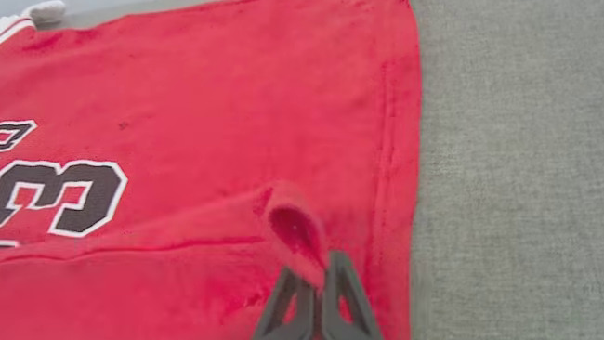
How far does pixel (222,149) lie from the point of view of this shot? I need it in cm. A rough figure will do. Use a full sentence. Looking through the camera, pixel (222,149) is about 24 centimeters away.
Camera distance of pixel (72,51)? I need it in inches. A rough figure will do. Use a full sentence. From where the picture was taken, pixel (72,51) is about 13 inches away.
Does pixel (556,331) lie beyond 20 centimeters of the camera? No.
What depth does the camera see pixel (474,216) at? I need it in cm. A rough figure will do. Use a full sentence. From where the picture was taken, pixel (474,216) is about 19 centimeters away.
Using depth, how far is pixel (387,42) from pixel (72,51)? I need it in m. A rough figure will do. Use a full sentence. From pixel (387,42) to pixel (72,51) it is 0.22 meters.
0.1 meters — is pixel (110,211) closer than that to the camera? No.
